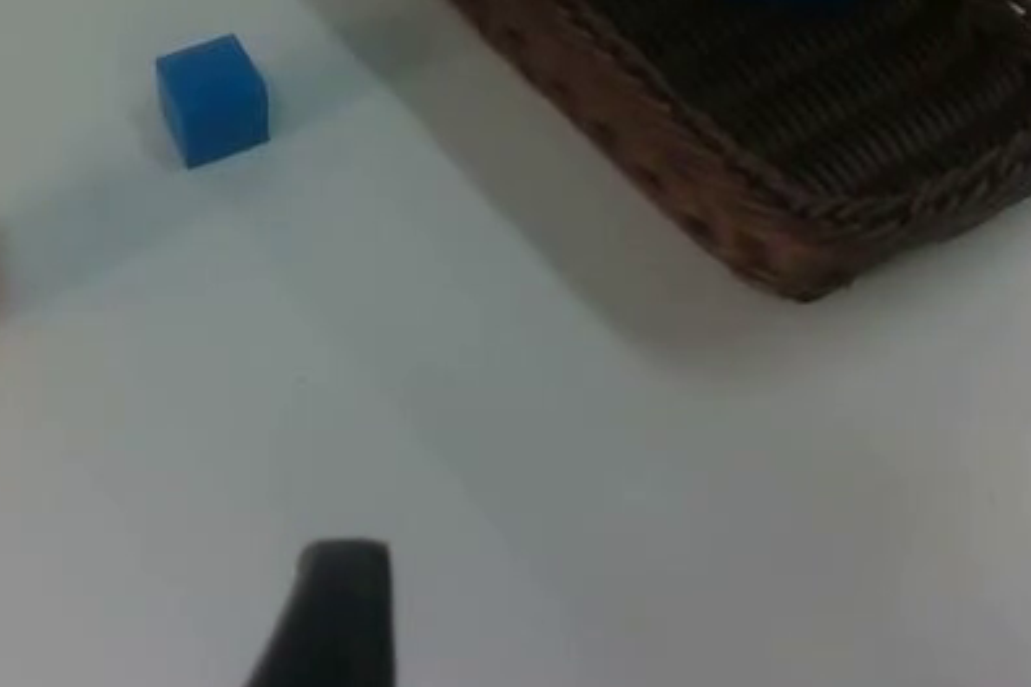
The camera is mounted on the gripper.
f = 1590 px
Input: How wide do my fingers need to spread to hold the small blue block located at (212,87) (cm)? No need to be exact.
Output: 3 centimeters
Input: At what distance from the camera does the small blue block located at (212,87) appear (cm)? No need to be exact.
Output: 51 centimeters
